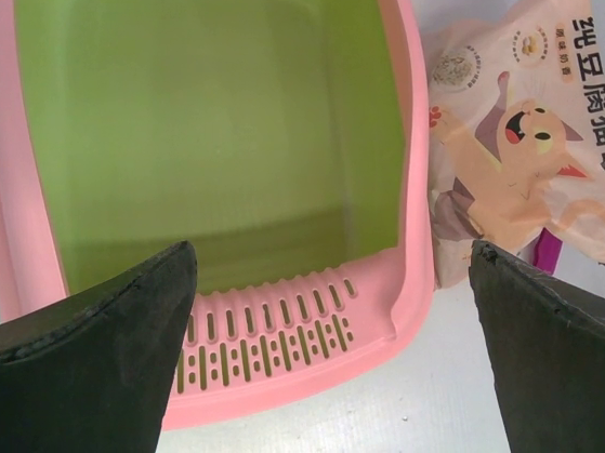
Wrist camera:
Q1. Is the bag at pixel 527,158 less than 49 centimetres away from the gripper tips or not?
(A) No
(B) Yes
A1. B

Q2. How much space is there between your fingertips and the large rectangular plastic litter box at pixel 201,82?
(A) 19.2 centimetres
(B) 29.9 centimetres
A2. B

